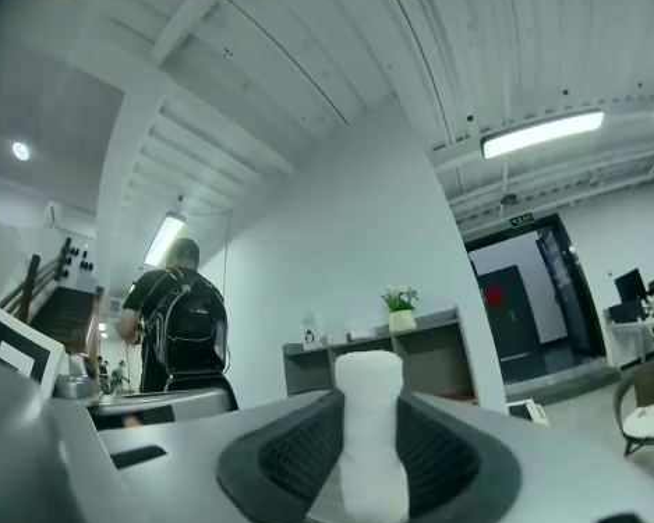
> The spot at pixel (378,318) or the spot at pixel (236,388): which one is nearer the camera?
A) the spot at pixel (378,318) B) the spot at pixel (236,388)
A) the spot at pixel (378,318)
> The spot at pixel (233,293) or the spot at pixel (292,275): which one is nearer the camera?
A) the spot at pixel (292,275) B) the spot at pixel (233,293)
A) the spot at pixel (292,275)
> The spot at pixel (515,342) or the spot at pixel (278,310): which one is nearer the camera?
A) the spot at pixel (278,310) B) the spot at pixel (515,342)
A) the spot at pixel (278,310)
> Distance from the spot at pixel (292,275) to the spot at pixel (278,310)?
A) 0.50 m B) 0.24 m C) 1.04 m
B) 0.24 m
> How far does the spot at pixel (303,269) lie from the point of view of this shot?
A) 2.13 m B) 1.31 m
B) 1.31 m
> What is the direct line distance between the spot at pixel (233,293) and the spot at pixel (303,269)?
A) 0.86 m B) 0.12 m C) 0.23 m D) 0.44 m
A) 0.86 m
